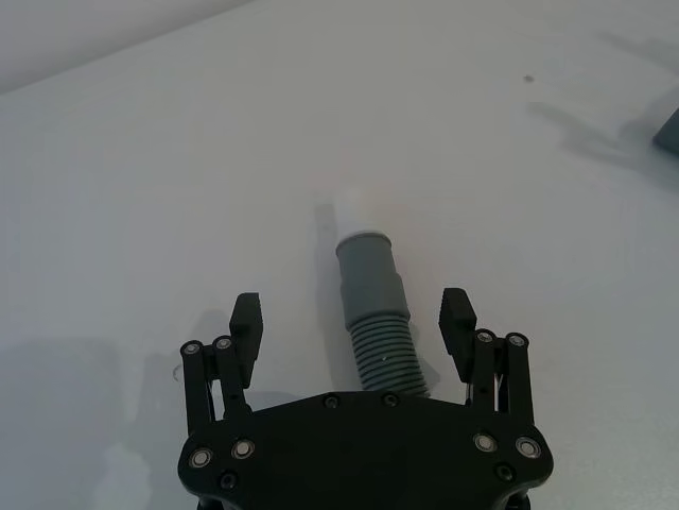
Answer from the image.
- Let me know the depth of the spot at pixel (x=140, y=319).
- 189 mm
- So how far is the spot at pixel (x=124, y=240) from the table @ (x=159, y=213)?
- 22 mm
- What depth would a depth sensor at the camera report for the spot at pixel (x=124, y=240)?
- 208 mm
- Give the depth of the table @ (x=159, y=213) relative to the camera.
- 215 mm
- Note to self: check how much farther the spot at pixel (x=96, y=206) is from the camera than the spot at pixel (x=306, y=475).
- 131 mm
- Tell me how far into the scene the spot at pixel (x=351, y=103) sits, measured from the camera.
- 242 mm
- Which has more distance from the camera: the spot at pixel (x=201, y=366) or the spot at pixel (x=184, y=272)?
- The spot at pixel (x=184, y=272)
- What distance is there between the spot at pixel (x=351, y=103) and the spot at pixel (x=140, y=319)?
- 161 mm
